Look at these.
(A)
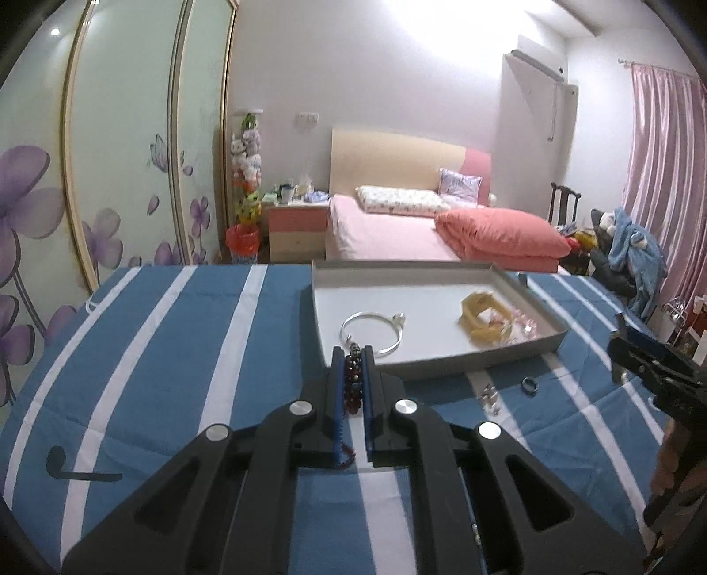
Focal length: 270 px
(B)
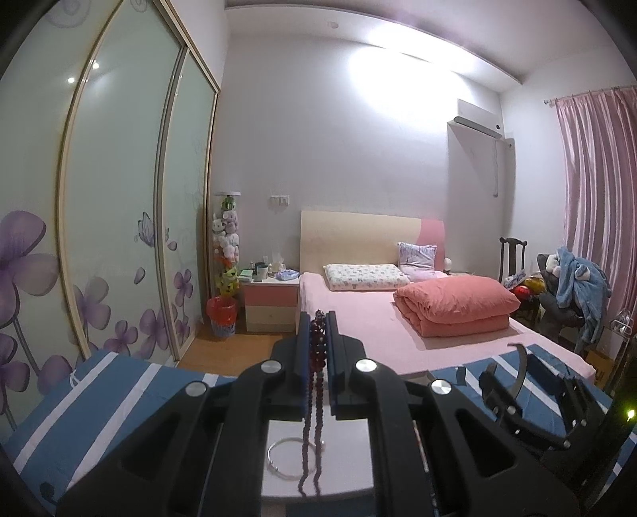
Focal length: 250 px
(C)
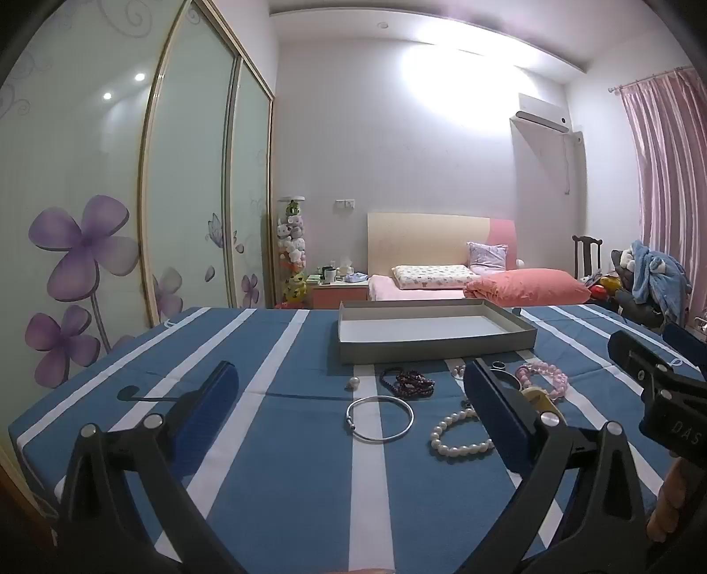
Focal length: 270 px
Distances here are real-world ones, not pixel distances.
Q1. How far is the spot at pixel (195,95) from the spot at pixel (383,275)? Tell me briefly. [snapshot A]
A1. Close to 1.662 m.

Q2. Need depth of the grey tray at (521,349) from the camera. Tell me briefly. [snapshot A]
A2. 0.262 m, roughly.

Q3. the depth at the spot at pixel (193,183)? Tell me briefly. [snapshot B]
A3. 1.708 m or so.

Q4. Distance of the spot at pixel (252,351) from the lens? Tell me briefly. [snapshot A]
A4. About 0.269 m.

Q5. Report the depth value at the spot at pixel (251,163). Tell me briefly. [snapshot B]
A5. The depth is 2.025 m.

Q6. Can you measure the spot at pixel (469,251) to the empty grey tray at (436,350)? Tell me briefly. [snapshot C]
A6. Just about 2.178 m.

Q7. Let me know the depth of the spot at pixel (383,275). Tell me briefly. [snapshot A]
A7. 0.406 m.

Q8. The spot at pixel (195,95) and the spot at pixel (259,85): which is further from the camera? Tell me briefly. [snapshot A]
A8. Looks like the spot at pixel (259,85).

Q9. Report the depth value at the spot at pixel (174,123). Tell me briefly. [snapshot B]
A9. Maybe 1.203 m.

